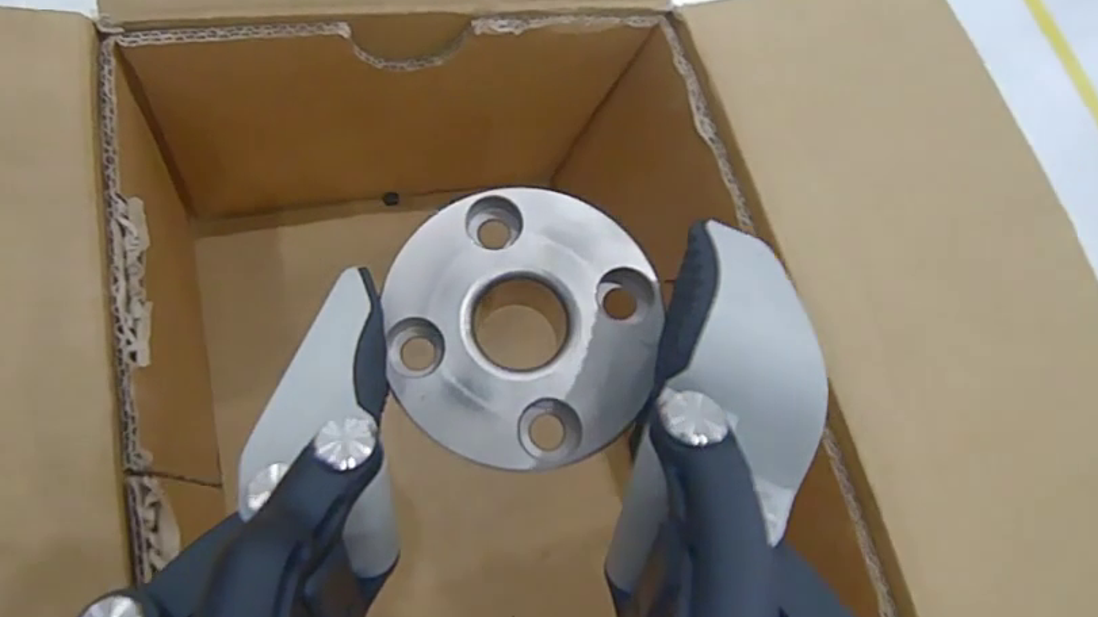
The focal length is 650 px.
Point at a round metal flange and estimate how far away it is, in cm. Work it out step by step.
Position in the image: (565, 407)
Endpoints: (521, 188), (521, 470)
Span in the image = 470 - 188 = 282 px
Actual span ≈ 5.3 cm
Depth = focal length · actual span / span in the image = 650 · 5.3 / 282 = 12.2 cm
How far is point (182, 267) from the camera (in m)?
0.300
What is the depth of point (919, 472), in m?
0.223
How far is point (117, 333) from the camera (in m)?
0.195
